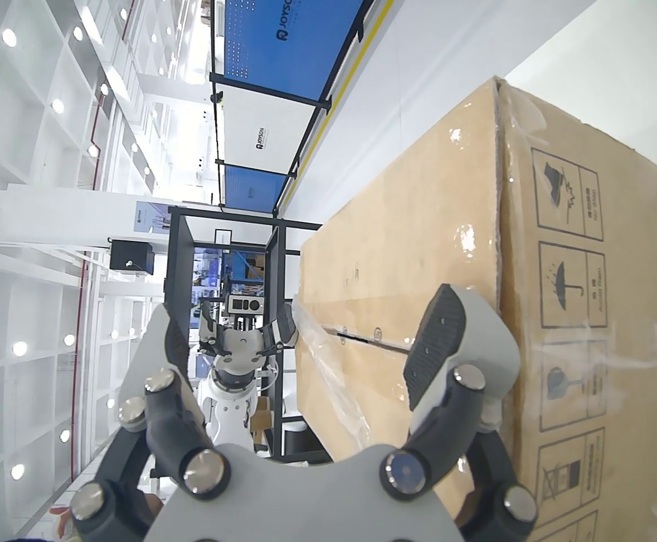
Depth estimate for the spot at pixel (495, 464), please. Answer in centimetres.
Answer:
Approx. 7.0cm
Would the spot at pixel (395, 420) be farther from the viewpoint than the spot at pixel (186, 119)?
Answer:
No
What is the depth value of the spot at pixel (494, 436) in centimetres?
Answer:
Approx. 7.6cm
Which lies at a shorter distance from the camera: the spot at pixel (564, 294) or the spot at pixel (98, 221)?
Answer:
The spot at pixel (564, 294)
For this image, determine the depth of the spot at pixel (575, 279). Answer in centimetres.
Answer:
Approx. 11.0cm
